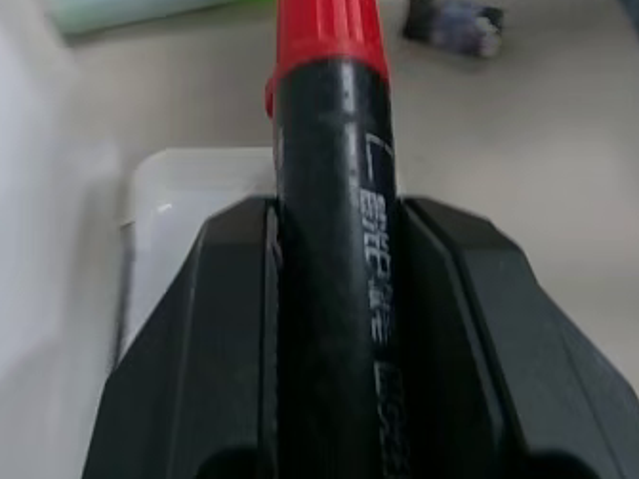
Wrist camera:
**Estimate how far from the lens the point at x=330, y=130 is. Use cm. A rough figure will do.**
around 10 centimeters

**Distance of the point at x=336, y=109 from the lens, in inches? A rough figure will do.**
around 4 inches

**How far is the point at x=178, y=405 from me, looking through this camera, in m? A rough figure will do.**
around 0.06 meters

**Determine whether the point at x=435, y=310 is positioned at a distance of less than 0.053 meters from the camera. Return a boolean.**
false

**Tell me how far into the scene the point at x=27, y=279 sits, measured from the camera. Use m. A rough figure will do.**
around 0.17 meters

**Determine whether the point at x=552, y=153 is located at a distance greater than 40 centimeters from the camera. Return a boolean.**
false

